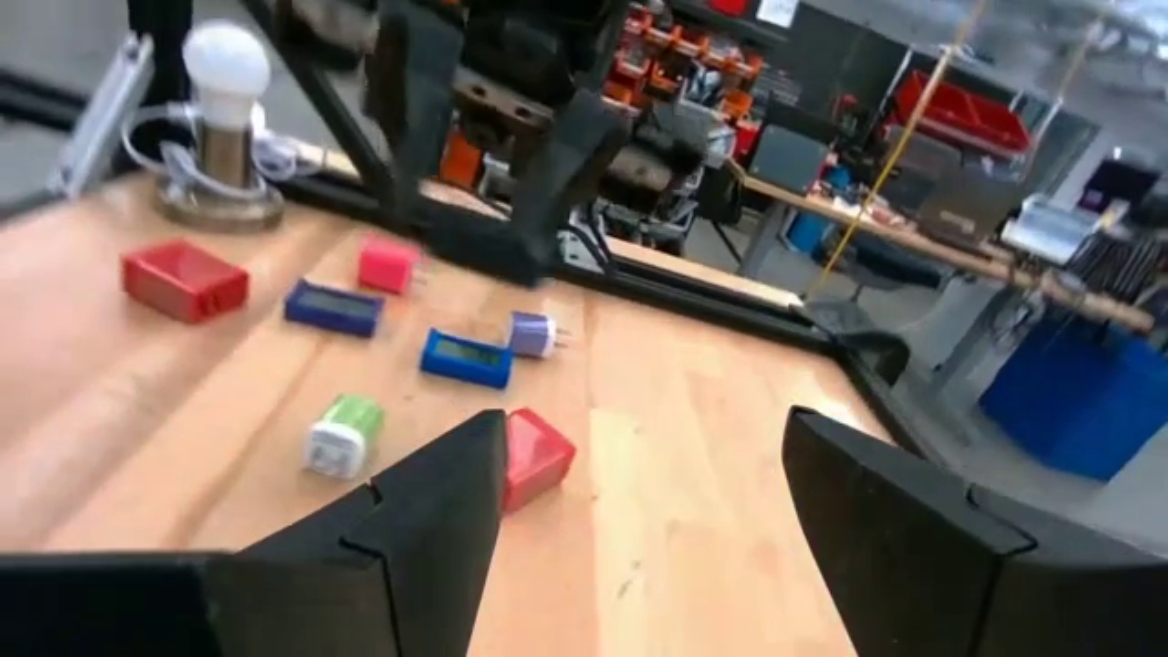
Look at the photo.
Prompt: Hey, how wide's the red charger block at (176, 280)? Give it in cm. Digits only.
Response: 4.9

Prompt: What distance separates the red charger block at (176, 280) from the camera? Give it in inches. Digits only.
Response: 14.3

